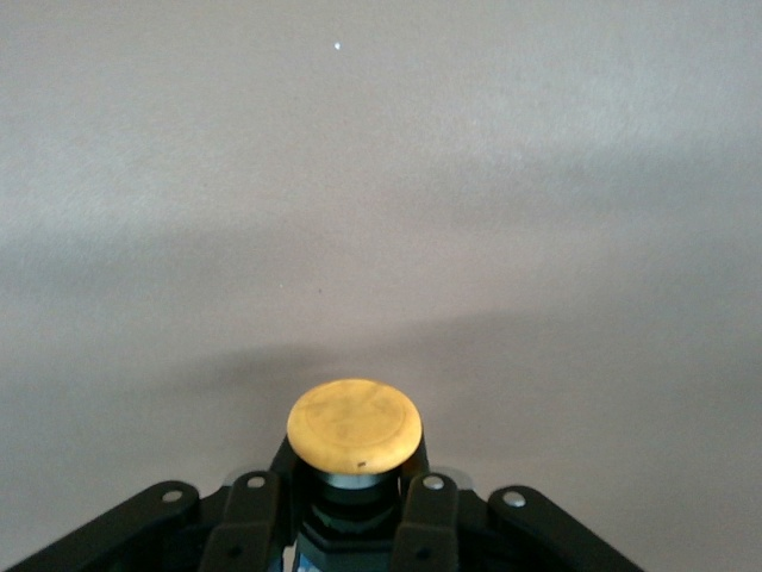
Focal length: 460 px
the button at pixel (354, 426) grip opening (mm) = 39
